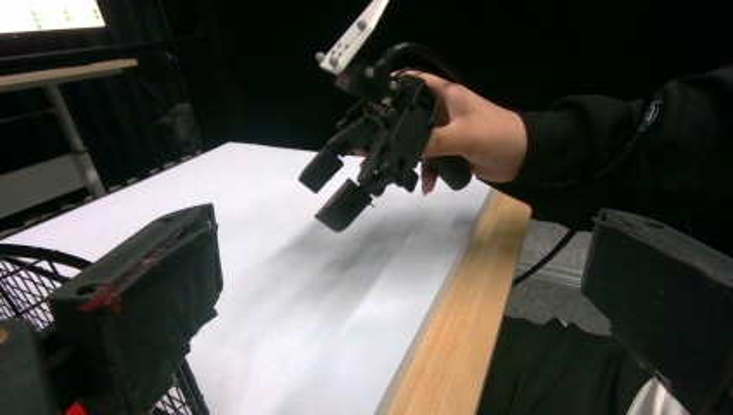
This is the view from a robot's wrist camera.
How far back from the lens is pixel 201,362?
25.9 cm
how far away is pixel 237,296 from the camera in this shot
31.9 cm
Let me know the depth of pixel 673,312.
6.8 cm
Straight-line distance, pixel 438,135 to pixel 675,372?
22.8 cm
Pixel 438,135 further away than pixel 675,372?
yes
